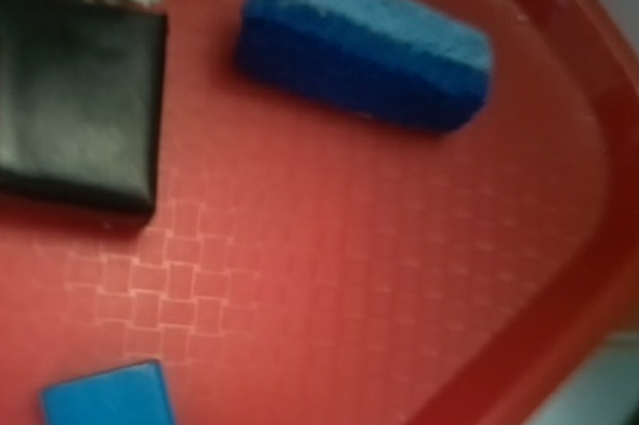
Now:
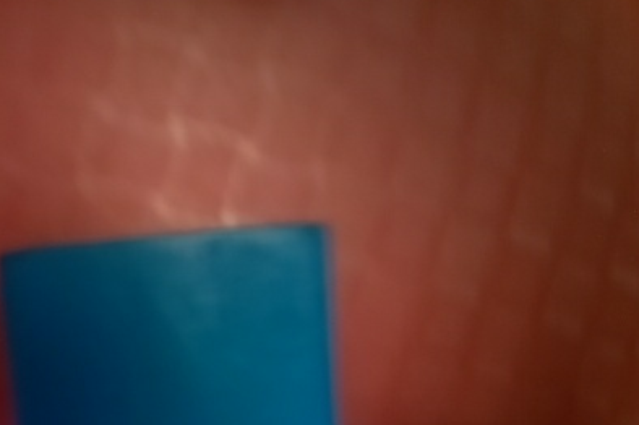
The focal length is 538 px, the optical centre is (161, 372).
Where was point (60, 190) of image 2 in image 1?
[47, 351]
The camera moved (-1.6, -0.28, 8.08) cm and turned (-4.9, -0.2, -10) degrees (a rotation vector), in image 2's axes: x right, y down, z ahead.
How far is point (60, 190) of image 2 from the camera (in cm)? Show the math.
Match in image 1: (47, 351)
Lens distortion: small
With the camera's turn undone = (47, 351) rotated by (4.9, 0.2, 10) degrees = (57, 285)
Shift in y = 285 - 190 = 95 px
Pixels from centre = 285 - 372 = -87 px
Depth = (focal length * move down - pixels from centre * move ahead) / shift = (538 * (-0.28) - (-87) * 8.08) / 95 = (-150.64 - (-702.96)) / 95 = 552.32 / 95 = 5.8 cm
